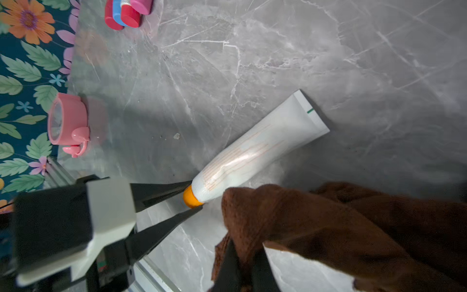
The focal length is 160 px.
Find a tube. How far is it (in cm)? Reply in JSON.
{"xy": [292, 126], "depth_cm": 16.1}
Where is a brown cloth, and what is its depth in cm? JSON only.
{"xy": [393, 240], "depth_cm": 10.8}
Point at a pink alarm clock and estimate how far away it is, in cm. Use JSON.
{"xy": [67, 122], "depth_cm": 37.5}
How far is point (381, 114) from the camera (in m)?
0.133
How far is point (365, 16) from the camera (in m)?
0.141
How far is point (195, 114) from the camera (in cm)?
23.0
